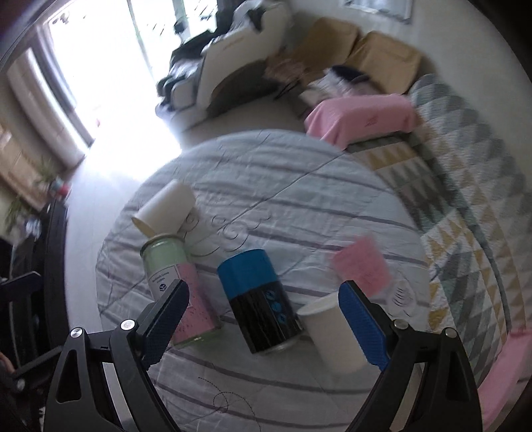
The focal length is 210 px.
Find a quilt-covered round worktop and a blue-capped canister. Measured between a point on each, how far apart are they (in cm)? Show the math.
Quilt-covered round worktop: at (299, 173), depth ≈ 34.3 cm
Blue-capped canister: at (259, 299), depth ≈ 20.0 cm
Gap across the image ≈ 18.1 cm
Depth gap = 34.3 − 20.0 = 14.3 cm
Total distance = √(gap across the image² + depth gap²) = √(18.1² + 14.3²) = 23.1 cm
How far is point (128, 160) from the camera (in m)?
1.48
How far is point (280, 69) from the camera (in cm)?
130.7
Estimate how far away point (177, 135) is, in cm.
154.7
